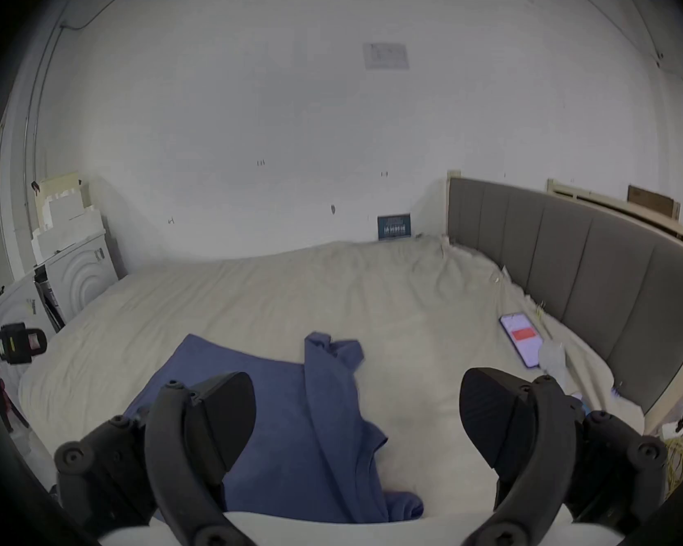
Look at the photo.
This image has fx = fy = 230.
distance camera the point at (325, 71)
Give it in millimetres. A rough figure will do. It's roughly 846 mm from the lens.
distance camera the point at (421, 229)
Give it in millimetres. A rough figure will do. It's roughly 1193 mm from the lens.
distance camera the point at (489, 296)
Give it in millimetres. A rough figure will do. It's roughly 565 mm from the lens.
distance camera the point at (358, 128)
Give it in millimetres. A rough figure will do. It's roughly 979 mm from the lens.
